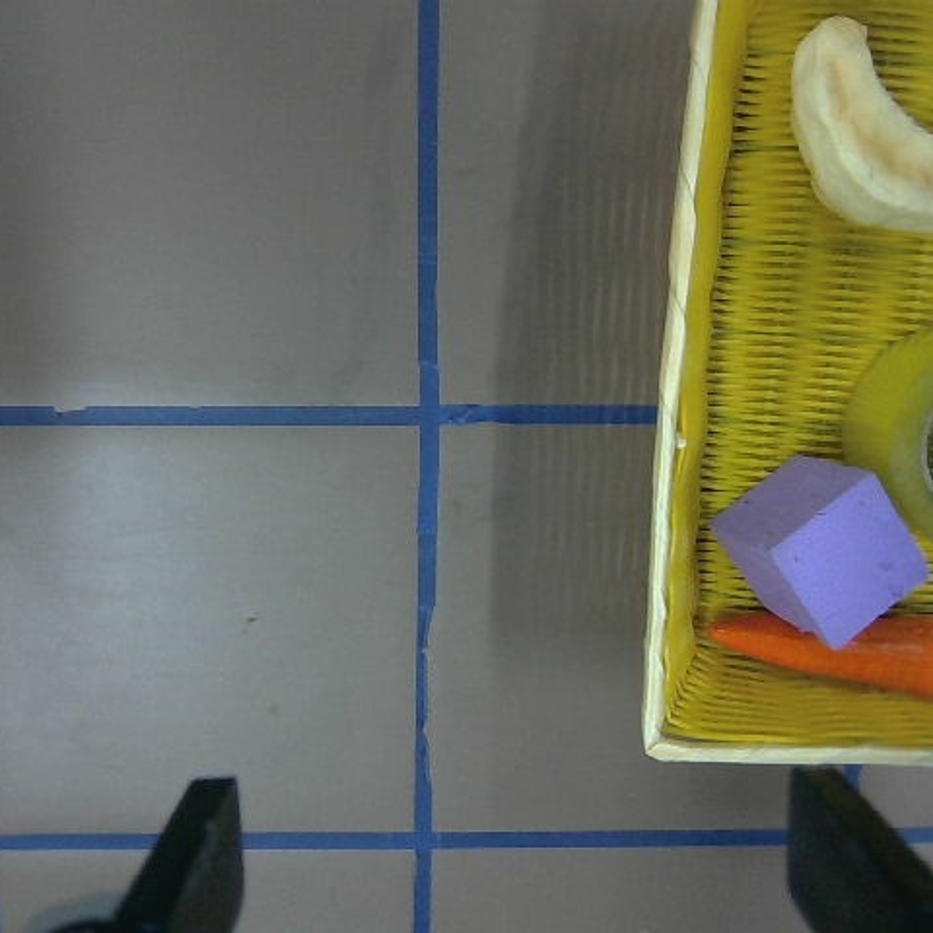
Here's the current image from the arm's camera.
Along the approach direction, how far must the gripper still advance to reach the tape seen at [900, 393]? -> 0.265 m.
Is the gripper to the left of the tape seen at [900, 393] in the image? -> Yes.
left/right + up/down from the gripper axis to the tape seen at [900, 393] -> 0.197 m to the right, then 0.066 m up.
